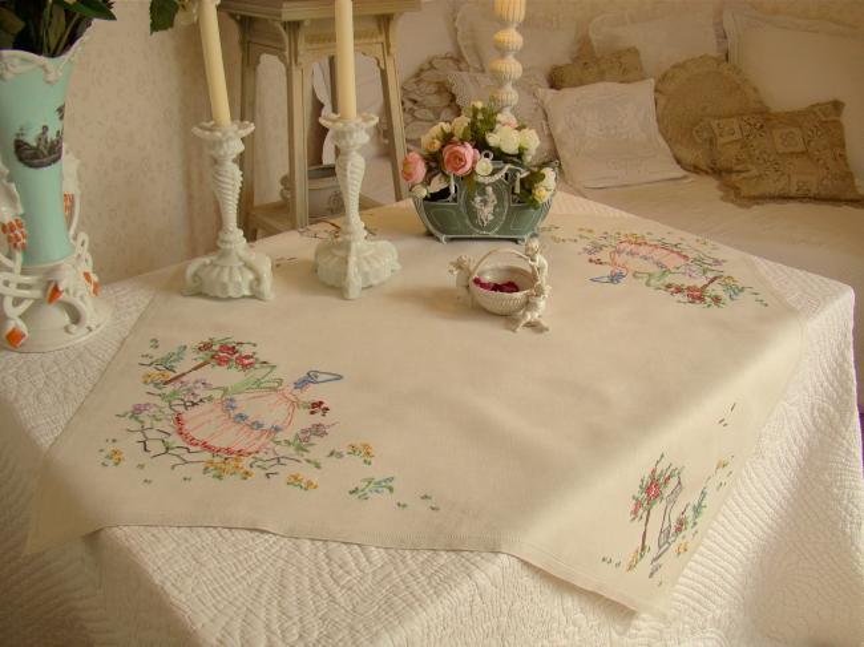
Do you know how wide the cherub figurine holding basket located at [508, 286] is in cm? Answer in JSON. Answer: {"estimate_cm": 13}
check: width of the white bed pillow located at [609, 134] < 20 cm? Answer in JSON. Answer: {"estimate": false}
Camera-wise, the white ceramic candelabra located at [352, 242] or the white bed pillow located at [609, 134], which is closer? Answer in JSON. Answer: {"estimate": "white ceramic candelabra"}
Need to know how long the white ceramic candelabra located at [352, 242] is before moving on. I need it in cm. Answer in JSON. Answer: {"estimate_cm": 24}
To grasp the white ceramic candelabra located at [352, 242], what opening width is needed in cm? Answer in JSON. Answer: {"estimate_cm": 10}
